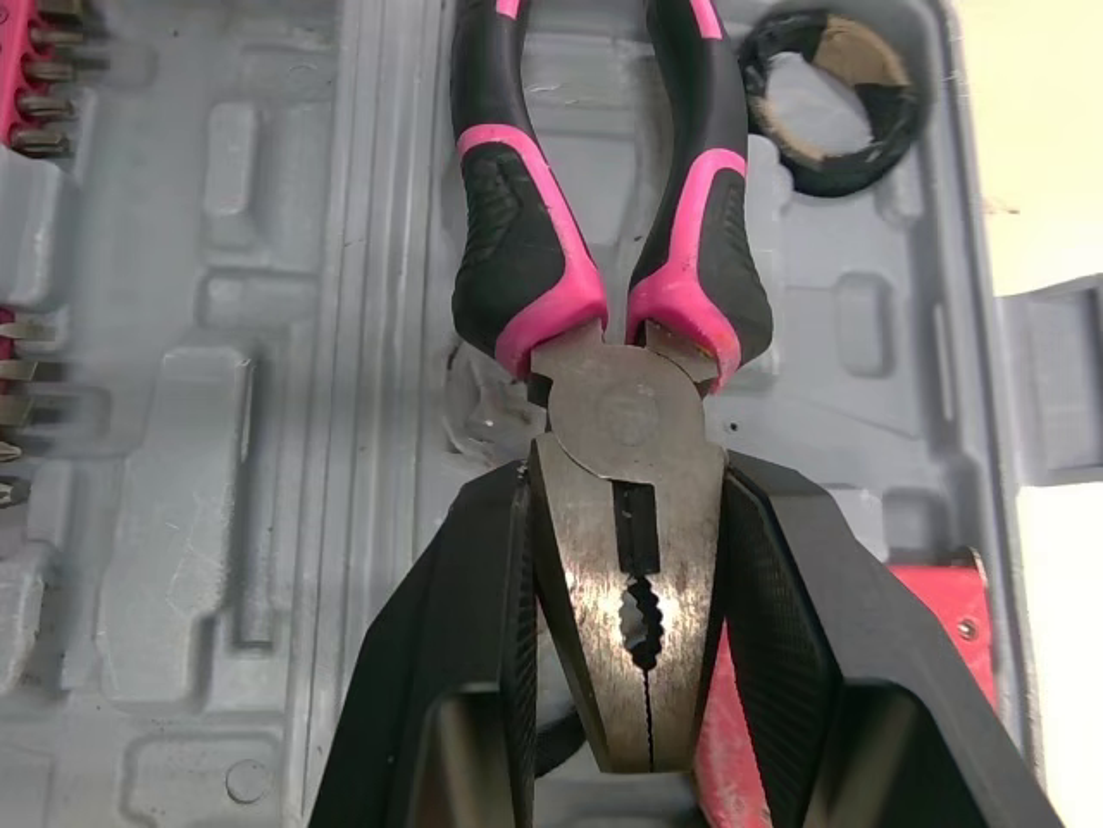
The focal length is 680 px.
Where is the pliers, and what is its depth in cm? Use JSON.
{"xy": [626, 470], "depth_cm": 8.6}
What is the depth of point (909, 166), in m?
0.162
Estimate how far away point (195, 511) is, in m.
0.129
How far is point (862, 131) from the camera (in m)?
0.161
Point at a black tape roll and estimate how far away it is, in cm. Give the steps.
Pixel: (833, 42)
Edge pixels: (767, 137), (892, 48)
Apparent span = √((892 − 767)² + (137 − 48)²) = 153 px
Real span ≈ 3.7 cm
Depth = focal length × real span ÷ apparent span = 680 × 3.7 ÷ 153 = 16.4 cm
